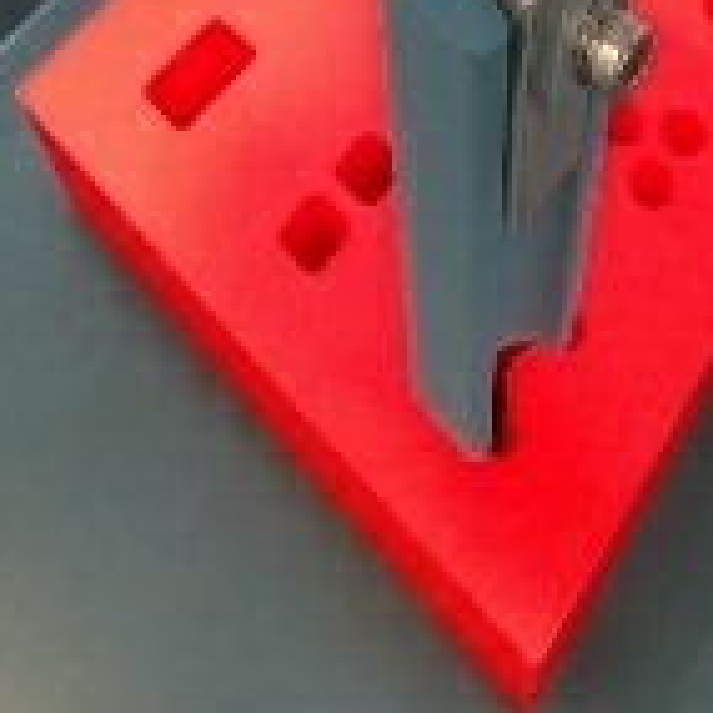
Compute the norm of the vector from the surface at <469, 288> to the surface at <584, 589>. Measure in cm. 8
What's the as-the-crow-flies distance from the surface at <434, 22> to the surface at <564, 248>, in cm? 7
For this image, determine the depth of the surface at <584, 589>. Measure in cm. 20
